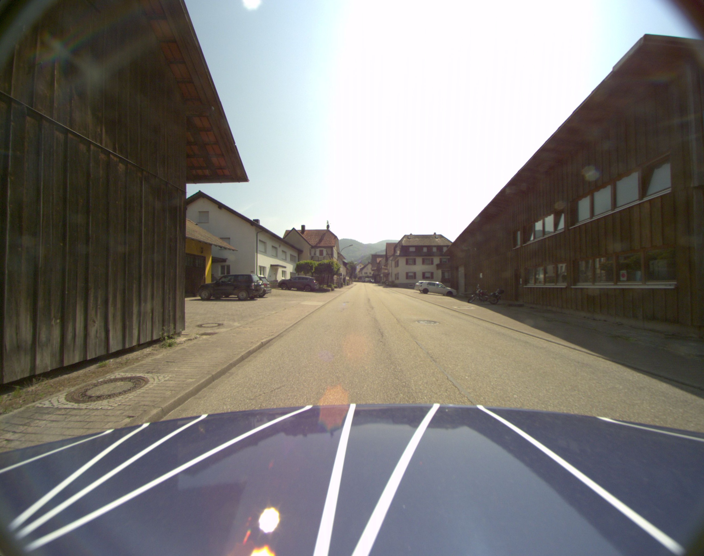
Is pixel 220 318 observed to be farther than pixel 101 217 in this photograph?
Yes

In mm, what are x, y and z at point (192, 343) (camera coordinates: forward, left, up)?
(5992, 3885, -1517)

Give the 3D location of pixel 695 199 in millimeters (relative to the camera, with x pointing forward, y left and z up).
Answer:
(5691, -7888, 1879)

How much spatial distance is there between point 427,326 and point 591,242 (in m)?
6.69

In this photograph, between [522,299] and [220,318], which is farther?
[522,299]

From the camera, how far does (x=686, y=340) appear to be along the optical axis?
19.4 feet

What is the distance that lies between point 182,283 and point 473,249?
87.1 feet

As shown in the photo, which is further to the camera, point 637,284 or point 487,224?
point 487,224

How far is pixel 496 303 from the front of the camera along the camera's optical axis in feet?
54.8

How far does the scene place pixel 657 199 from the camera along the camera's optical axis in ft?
21.7

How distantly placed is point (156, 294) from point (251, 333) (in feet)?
9.53

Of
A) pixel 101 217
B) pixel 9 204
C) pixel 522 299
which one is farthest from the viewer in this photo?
pixel 522 299

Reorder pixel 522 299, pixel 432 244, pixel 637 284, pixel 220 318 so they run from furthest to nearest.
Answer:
pixel 432 244
pixel 522 299
pixel 220 318
pixel 637 284

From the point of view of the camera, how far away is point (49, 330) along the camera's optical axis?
11.1 feet

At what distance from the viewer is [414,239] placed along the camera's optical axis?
2203 inches

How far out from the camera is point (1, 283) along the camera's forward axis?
2924 millimetres

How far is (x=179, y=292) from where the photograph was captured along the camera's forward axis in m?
5.88

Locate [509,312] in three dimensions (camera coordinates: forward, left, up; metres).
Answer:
(12.39, -7.81, -1.61)

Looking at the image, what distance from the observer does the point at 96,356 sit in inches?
158

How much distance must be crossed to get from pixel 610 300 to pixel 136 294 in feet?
42.9

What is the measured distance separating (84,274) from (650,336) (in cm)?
1270

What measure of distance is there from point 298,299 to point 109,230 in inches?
614

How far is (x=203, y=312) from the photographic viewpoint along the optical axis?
38.3 ft
